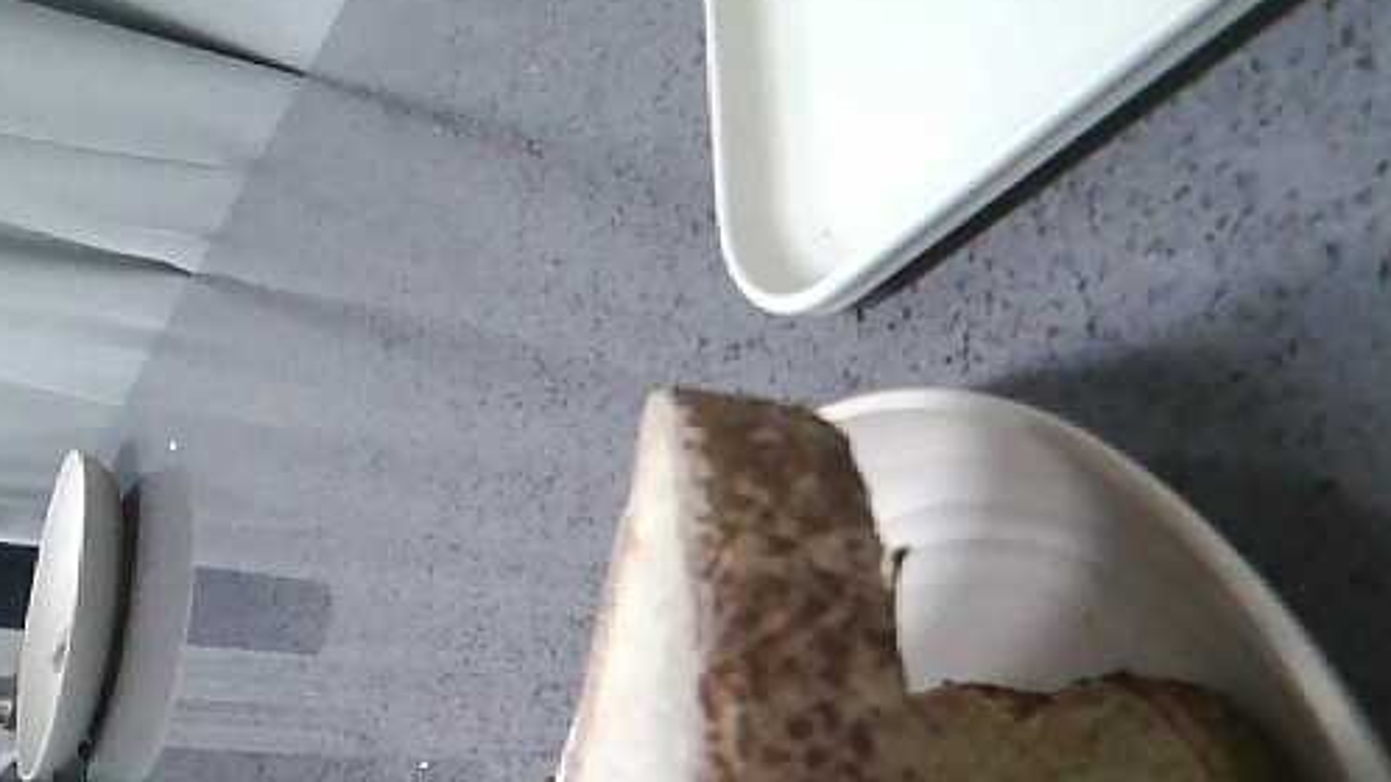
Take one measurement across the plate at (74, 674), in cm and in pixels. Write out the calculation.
Real size: about 19.8 cm
Opposite edges: (50, 775), (89, 459)
Size in pixels = sqrt((89 - 50)^2 + (775 - 459)^2) = 318 px
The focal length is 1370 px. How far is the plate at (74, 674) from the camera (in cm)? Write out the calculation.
Distance = focal length * real size / size in pixels = 1370 * 19.8 / 318 = 85.3 cm
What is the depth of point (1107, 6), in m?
0.21
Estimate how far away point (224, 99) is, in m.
0.68
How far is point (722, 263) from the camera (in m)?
0.30
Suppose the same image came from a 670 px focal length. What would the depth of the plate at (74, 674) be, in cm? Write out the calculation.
Distance = focal length * real size / size in pixels = 670 * 19.8 / 318 = 41.7 cm
